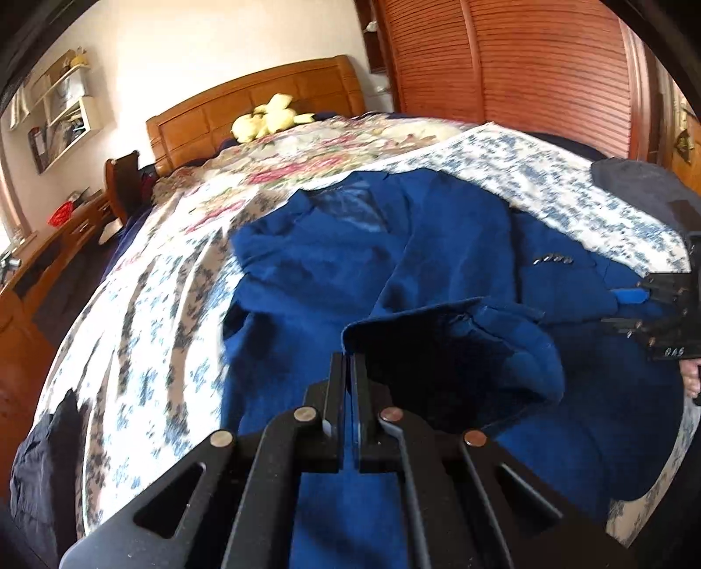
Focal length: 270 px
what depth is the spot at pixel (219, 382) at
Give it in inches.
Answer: Maybe 9.3 inches.
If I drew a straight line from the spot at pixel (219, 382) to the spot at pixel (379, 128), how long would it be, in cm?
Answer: I get 116.9 centimetres.
